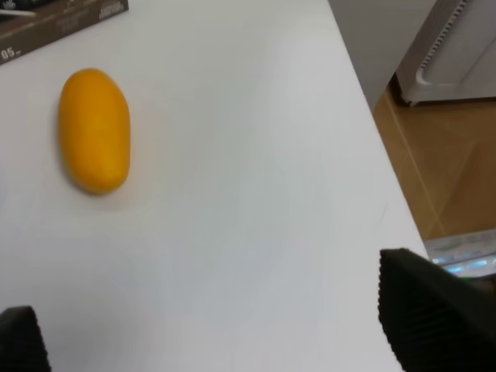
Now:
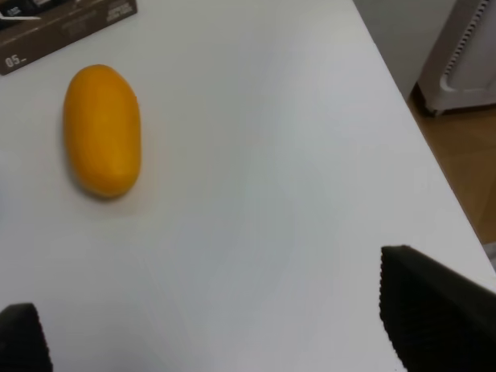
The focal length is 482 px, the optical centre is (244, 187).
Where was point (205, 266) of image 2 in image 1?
[186, 263]
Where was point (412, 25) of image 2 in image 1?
[393, 23]
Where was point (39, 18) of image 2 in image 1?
[34, 14]
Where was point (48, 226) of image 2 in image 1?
[42, 220]
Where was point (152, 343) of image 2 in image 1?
[136, 332]
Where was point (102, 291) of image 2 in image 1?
[92, 283]
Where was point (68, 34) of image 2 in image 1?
[62, 29]
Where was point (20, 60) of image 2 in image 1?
[15, 52]
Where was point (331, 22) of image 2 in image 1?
[314, 31]
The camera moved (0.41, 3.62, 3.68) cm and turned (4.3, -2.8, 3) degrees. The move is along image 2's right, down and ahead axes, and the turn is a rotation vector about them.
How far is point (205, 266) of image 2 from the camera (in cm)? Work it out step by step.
Same point in image 1: (186, 263)
Lens distortion: small
Corrected for the turn = (186, 263) rotated by (-4.3, 2.8, -3) degrees = (214, 303)
Disparity in y = 303 - 266 = 37 px
Pixels from centre = 303 - 187 = 116 px
Depth = (focal length * move down - pixels from centre * move ahead) / disparity = (482 * 3.62 - 116 * 3.68) / 37 = (1744.84 - 426.88) / 37 = 1317.96 / 37 = 35.6 cm
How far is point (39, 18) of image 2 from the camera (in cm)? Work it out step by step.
Same point in image 1: (34, 14)
Lens distortion: small
Corrected for the turn = (34, 14) rotated by (-4.3, 2.8, -3) degrees = (58, 67)
Disparity in y = 67 - 18 = 49 px
Pixels from centre = 67 - 187 = -120 px
Depth = (focal length * move down - pixels from centre * move ahead) / disparity = (482 * 3.62 - (-120) * 3.68) / 49 = (1744.84 - (-441.6)) / 49 = 2186.44 / 49 = 44.6 cm
